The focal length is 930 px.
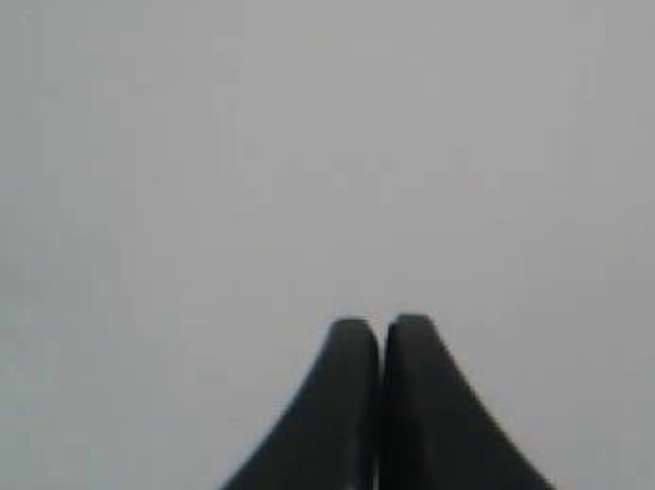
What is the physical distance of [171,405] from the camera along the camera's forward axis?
28.73 inches

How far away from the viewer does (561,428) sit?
0.696 meters

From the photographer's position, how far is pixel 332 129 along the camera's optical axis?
2.243 feet

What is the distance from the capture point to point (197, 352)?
28.39 inches

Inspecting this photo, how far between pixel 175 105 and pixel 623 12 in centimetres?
33.5

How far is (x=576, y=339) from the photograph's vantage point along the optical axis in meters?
0.684

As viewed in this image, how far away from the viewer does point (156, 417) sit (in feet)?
2.403

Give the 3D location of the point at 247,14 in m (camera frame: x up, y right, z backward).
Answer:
(0.170, -0.060, -0.678)

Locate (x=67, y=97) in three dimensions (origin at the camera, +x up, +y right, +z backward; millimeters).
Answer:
(111, -193, -704)

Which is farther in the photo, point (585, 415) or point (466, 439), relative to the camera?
point (585, 415)

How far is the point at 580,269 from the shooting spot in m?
0.676

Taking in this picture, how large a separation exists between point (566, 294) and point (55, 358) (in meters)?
0.384

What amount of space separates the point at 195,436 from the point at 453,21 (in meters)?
0.363

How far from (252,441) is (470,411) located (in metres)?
0.647

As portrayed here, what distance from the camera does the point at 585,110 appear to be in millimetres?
659

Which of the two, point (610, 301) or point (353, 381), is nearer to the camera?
point (353, 381)

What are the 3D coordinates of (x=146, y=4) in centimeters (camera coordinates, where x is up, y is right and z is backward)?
(17.8, -13.4, -68.6)

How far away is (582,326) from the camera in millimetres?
682

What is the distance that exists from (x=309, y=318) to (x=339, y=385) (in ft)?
2.002

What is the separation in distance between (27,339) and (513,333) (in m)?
0.364

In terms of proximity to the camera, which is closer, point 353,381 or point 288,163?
point 353,381
